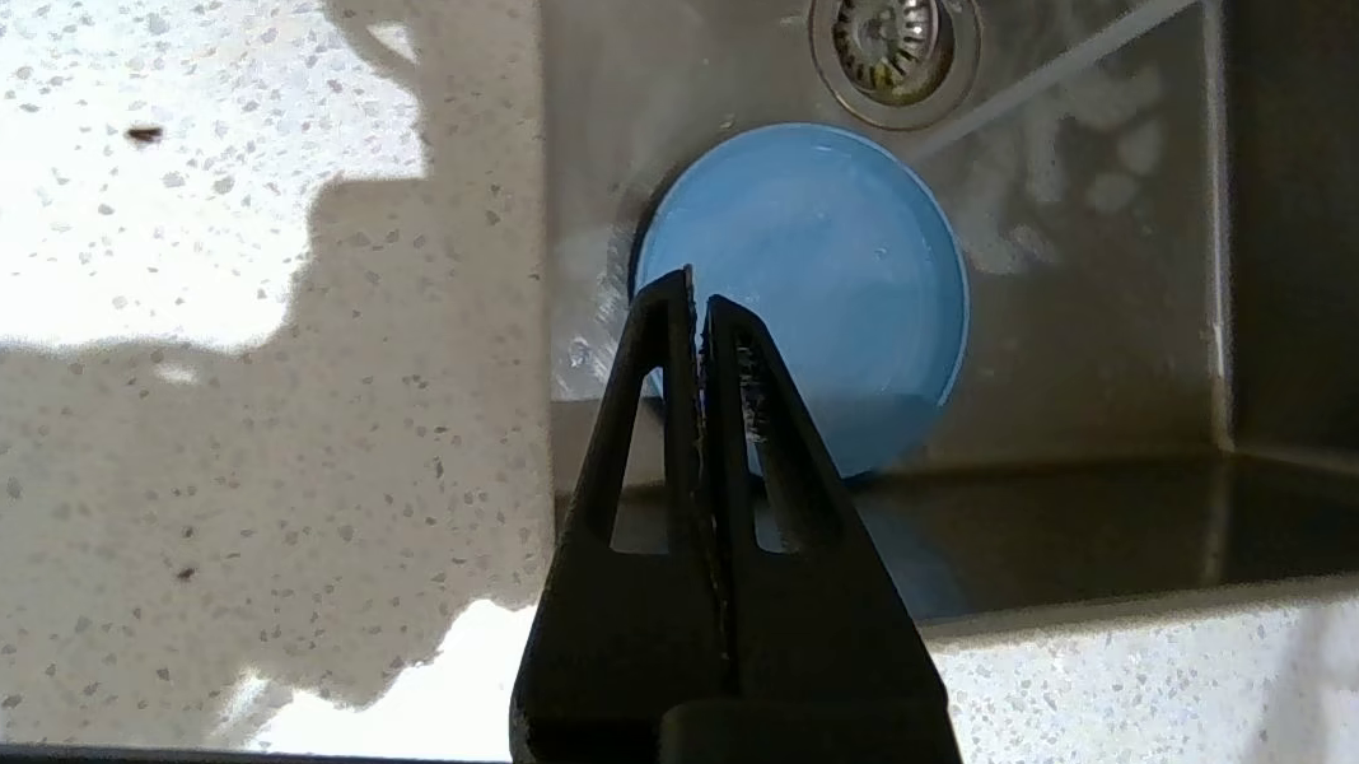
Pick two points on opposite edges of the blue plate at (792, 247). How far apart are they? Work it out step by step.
Real size ≈ 19.7 cm
Edges: (696, 161), (950, 389)
Size in pixels = √((950 − 696)² + (389 − 161)²) = 341 px
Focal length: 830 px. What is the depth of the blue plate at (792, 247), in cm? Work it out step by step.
Distance = focal length × real size ÷ size in pixels = 830 × 19.7 ÷ 341 = 48.0 cm
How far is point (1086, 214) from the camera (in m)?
0.530
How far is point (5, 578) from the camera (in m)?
0.202
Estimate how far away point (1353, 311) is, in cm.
47.1
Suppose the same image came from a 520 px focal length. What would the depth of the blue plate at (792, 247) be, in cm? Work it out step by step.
Distance = focal length × real size ÷ size in pixels = 520 × 19.7 ÷ 341 = 30.0 cm
